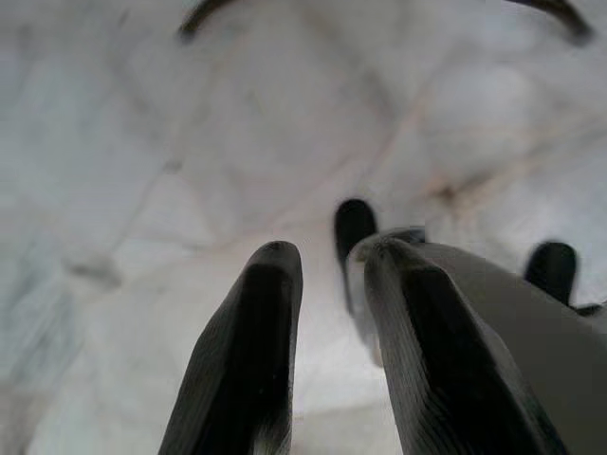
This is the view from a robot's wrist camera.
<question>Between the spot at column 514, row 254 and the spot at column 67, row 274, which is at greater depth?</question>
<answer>the spot at column 67, row 274</answer>
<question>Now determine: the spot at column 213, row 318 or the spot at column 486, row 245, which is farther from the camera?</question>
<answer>the spot at column 486, row 245</answer>
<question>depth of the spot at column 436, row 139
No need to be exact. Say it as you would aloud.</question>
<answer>twenty-three inches</answer>
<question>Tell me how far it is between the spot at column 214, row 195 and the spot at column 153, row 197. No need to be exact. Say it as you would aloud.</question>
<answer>five inches</answer>
